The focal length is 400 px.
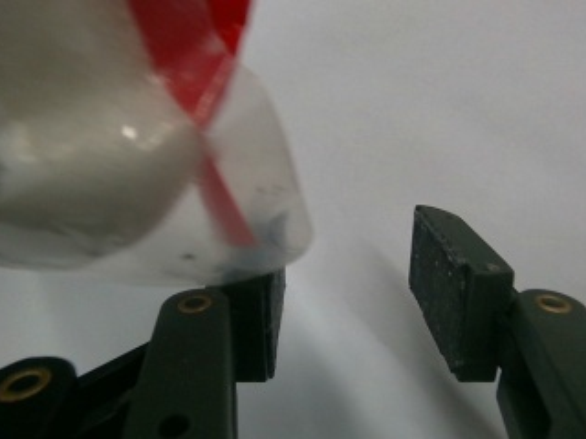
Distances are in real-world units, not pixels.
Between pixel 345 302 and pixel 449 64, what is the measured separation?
0.383 feet

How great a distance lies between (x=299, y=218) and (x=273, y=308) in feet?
0.241

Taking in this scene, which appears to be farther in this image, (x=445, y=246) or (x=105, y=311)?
(x=105, y=311)

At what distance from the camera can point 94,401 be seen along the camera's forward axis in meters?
0.062

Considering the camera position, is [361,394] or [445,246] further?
[361,394]

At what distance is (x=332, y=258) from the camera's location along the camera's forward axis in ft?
0.464

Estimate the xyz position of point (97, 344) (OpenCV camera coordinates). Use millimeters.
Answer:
(-75, 48, 158)

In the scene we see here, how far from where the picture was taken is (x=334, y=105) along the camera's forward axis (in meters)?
0.182

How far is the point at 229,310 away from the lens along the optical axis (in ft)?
0.229

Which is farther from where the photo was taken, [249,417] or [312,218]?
[312,218]

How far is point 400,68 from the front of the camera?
0.181 metres

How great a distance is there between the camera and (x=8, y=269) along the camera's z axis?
20.3 cm

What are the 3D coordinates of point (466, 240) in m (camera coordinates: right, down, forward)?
(0.035, 0.004, 0.079)

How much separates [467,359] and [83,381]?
6.5 cm

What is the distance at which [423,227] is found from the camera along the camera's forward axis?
0.294ft

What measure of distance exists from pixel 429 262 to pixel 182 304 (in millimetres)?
52

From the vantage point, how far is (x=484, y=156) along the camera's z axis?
0.142 m
